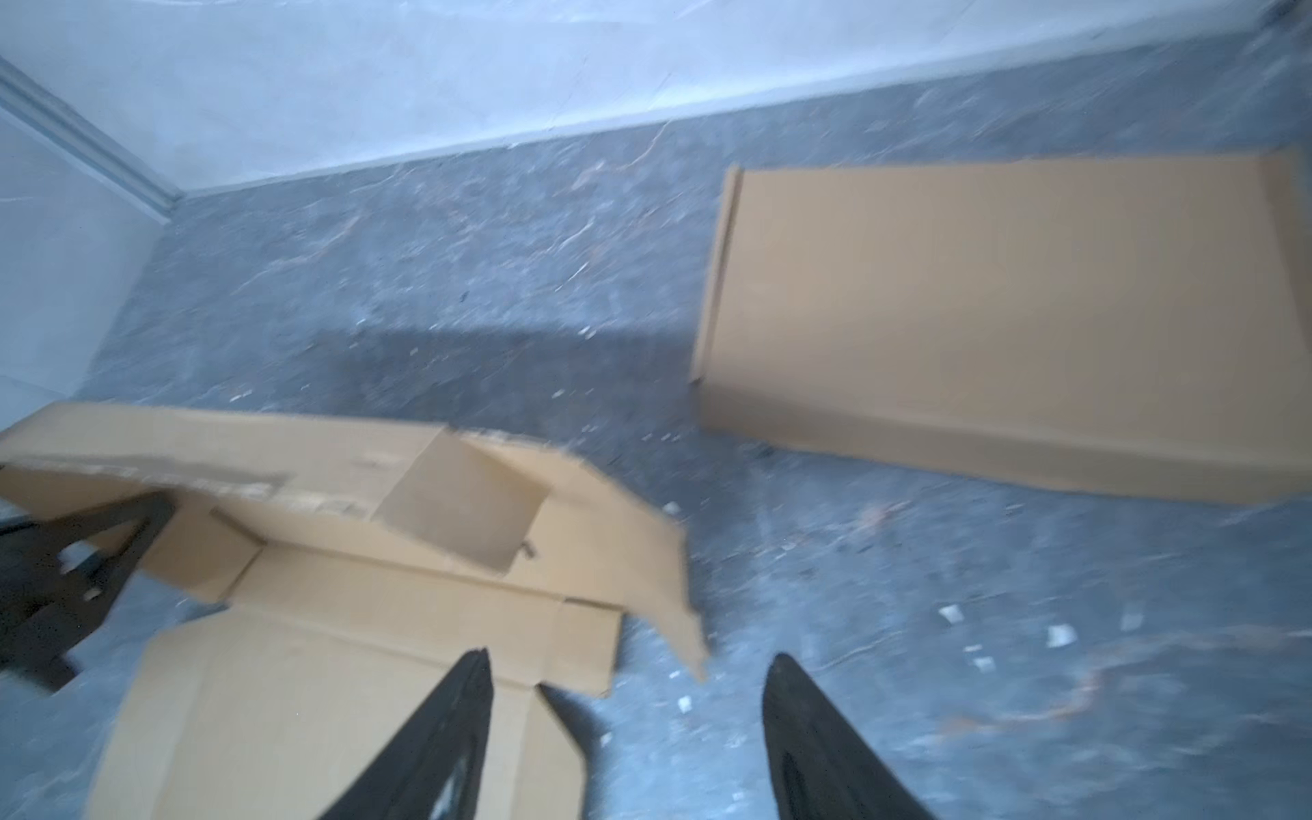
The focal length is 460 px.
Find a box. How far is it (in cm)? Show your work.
Location: (1049, 322)
Endpoints: (1002, 164), (1002, 480)
Size in pixels = 480 - 164 = 316 px
Physical size: about 17.2 cm
Distance from the camera = focal length * physical size / size in pixels = 460 * 17.2 / 316 = 25.0 cm
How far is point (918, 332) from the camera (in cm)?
24.8
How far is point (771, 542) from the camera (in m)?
0.281
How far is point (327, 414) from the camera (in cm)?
41.5
